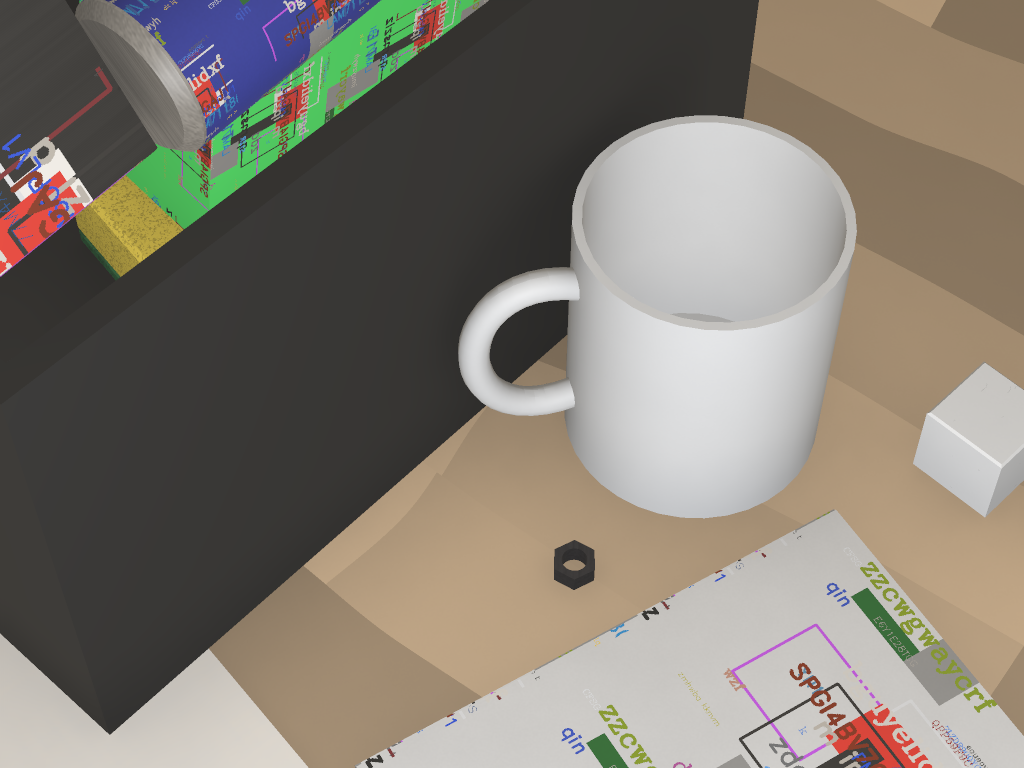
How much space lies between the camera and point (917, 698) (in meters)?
0.63

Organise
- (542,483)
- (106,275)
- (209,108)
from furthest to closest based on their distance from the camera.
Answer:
(106,275), (542,483), (209,108)

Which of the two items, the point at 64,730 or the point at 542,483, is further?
the point at 542,483

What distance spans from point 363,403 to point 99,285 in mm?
144

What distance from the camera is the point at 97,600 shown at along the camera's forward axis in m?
0.58

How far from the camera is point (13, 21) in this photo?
1.815 feet

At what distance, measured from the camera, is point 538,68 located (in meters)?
0.60

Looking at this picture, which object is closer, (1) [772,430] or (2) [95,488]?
(2) [95,488]

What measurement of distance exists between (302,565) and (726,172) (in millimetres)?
185

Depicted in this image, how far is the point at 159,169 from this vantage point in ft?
2.25

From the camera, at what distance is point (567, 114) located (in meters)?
0.63

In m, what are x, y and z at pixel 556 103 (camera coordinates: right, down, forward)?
(0.013, -0.083, 0.623)

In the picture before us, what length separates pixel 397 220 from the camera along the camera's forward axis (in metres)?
0.59

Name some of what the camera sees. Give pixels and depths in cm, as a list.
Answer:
- nut [574, 553]: 67.0 cm

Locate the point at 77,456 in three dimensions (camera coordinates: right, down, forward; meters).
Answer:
(-0.111, 0.018, 0.533)

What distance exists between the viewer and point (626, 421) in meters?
0.65

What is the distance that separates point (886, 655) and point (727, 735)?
0.187 ft

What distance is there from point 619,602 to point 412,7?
205 millimetres
